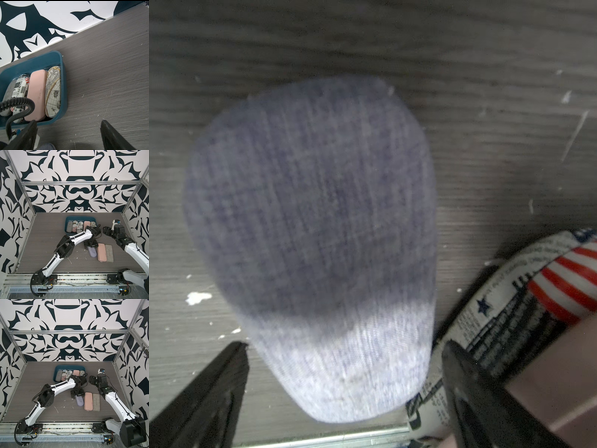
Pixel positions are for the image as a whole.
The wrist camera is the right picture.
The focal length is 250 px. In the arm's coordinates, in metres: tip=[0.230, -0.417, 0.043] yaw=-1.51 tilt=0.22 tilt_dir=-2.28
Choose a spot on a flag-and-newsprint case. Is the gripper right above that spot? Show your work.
Flag-and-newsprint case: pixel (554, 295)
Spot straight below the gripper: (338, 357)
Error right in the picture ≈ 0.076 m
Error up in the picture ≈ 0.024 m
Picture right, in the arm's axes = (cos(yaw), sin(yaw)) = (cos(-1.51), sin(-1.51)) = (0.061, -0.998)
Picture up, in the arm's axes = (-sin(yaw), cos(yaw)) = (0.998, 0.061)
Move = error right × picture right + error up × picture up = 0.076 × (0.061, -0.998) + 0.024 × (0.998, 0.061) = (0.029, -0.074) m
Target = tip + move = (0.230, -0.417) + (0.029, -0.074) = (0.259, -0.491) m
Distance to move = √(0.029² + (-0.074)²) = 0.079 m
Lined up (within 0.02 m)? 0.079 ≥ 0.02, so no
